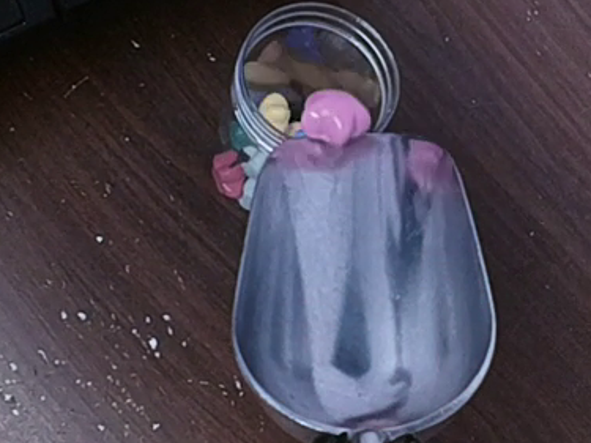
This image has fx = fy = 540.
What is the true 3D distance from the metal scoop at (364, 284) to the spot at pixel (519, 52)?
The distance from the metal scoop at (364, 284) to the spot at pixel (519, 52) is 12.5 inches.
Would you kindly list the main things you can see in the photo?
Metal scoop, clear jar, colourful candy-like pieces, dark wooden surface, pale crumbs
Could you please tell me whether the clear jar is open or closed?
Open
What's the distance from my viewpoint to the metal scoop at (364, 284)?
From the viewpoint of this photo, the metal scoop at (364, 284) is 5.0 inches away.
How far does the camera sit from the spot at pixel (472, 43)?
The spot at pixel (472, 43) sits 14.0 inches from the camera.
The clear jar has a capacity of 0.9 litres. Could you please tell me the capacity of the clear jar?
0.9 litres
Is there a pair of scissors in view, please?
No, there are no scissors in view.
